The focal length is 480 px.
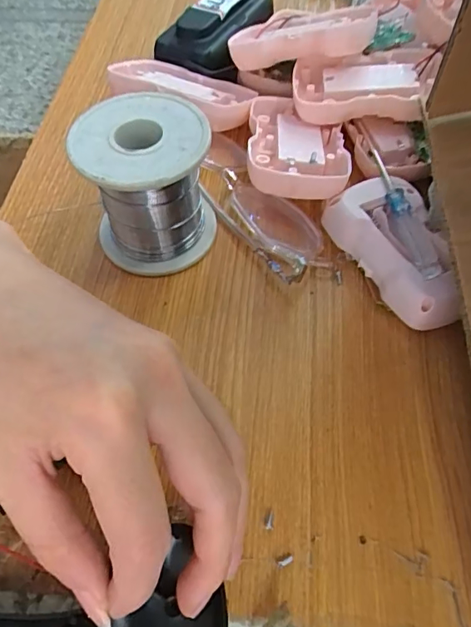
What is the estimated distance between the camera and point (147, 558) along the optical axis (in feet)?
0.417

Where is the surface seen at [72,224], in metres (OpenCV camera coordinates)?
(-0.092, -0.051, 0.272)

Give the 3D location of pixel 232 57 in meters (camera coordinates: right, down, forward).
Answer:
(-0.002, -0.158, 0.297)

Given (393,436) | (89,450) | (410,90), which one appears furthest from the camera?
(410,90)

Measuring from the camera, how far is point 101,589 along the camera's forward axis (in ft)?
0.471

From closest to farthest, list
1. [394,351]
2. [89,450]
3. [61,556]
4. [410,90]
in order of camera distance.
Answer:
1. [89,450]
2. [61,556]
3. [394,351]
4. [410,90]

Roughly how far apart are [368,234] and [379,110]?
8.5 centimetres

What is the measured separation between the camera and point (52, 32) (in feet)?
5.583

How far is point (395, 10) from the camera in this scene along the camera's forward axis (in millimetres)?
314

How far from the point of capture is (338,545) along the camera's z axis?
0.183 meters

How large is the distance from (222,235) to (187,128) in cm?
6.6

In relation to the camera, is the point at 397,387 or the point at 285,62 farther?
the point at 285,62

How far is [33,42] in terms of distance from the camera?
1603 mm

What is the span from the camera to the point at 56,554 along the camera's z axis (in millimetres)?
142

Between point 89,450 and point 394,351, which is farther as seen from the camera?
point 394,351

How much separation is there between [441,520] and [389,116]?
0.217 metres

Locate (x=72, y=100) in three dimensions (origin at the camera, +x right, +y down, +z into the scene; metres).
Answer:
(-0.111, -0.145, 0.326)

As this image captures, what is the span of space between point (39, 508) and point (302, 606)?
10.0 centimetres

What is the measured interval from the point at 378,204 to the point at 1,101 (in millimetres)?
1557

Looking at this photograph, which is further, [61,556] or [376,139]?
[376,139]

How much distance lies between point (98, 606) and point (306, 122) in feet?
0.850

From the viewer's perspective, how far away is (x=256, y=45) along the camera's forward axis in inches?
11.41

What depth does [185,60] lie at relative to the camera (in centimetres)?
31.9
